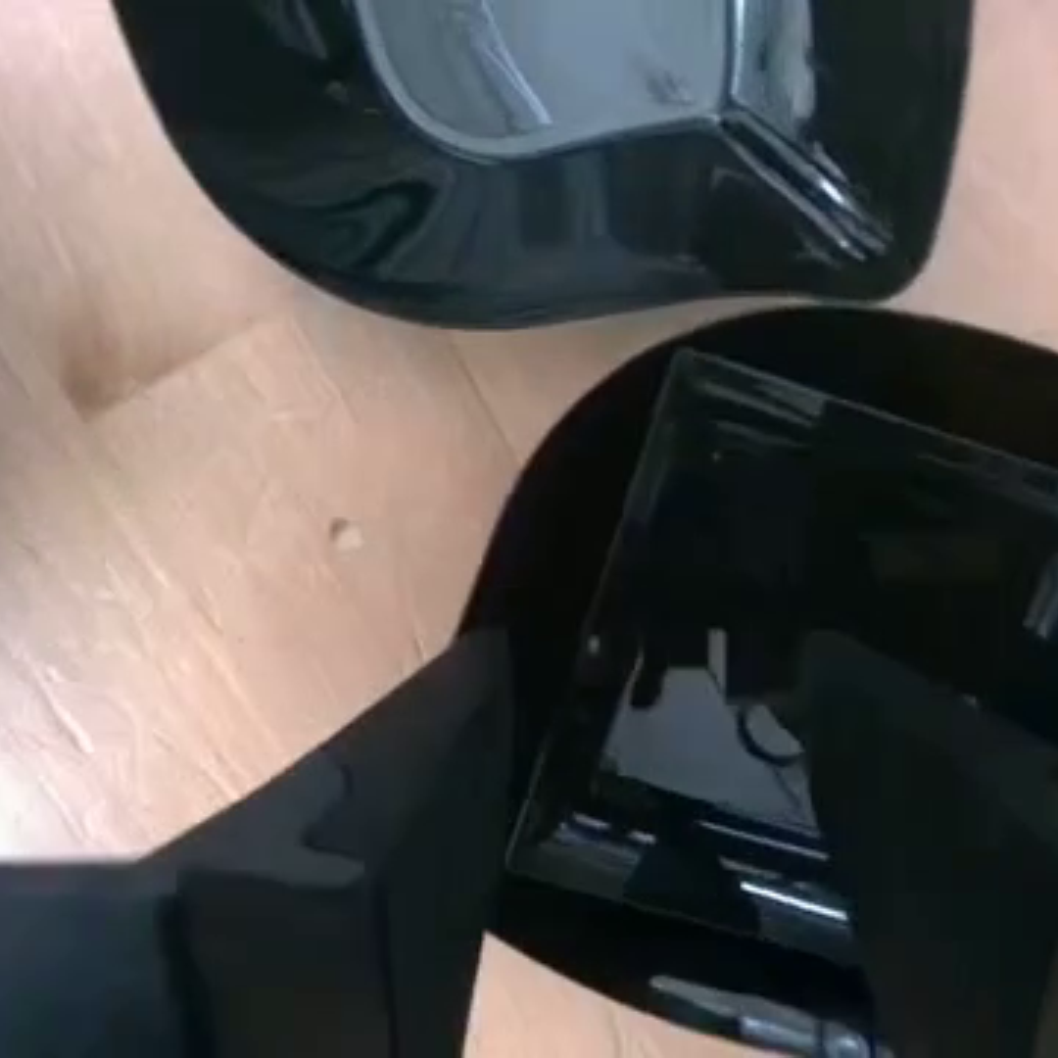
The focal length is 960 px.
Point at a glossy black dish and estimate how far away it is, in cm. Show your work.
Position in the image: (506, 163)
Endpoints: (186, 163), (947, 163)
Apparent span = 947 - 186 = 761 px
True span ≈ 7.6 cm
Depth = focal length * true span / apparent span = 960 * 7.6 / 761 = 9.6 cm
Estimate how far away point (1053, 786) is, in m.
0.069
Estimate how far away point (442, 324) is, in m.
0.103
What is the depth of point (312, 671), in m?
0.129
